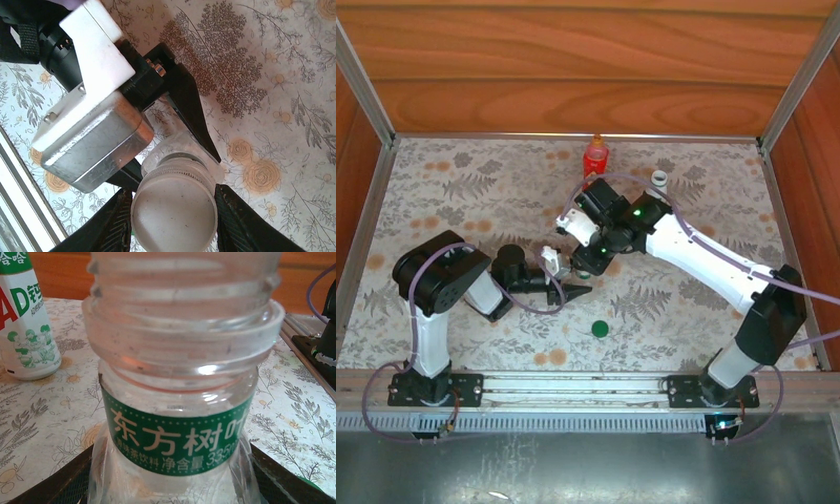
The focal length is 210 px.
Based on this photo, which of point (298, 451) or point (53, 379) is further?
point (53, 379)

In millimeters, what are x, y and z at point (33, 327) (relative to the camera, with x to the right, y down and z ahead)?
(-156, -58, 235)

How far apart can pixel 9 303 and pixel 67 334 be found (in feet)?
0.597

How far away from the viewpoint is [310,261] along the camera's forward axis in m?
0.528

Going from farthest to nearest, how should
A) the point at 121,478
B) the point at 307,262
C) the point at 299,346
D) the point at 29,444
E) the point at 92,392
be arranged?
the point at 307,262 > the point at 299,346 > the point at 92,392 > the point at 29,444 > the point at 121,478

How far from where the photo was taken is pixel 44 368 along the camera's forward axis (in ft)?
0.863

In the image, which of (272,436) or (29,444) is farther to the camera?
(272,436)

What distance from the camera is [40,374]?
26.3cm

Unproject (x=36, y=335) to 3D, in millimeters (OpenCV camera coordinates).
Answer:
(-156, -50, 240)

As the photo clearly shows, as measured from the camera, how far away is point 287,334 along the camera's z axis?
17.85 inches

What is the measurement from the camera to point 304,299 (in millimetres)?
579

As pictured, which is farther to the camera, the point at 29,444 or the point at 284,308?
the point at 284,308

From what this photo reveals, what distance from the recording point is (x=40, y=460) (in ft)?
0.566

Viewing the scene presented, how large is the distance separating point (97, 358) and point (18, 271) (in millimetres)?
144

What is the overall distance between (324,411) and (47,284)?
30.72 inches

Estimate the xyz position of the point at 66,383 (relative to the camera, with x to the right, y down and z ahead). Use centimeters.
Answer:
(-13.2, 0.7, 26.5)

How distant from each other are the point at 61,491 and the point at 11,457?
159mm

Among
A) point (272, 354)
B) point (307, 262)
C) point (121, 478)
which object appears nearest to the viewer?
point (121, 478)

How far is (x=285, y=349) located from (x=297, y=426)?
0.703 ft

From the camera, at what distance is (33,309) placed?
0.751ft

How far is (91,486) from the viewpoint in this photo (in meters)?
0.078

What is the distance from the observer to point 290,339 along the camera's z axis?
17.10 inches

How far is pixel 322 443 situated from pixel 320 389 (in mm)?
110
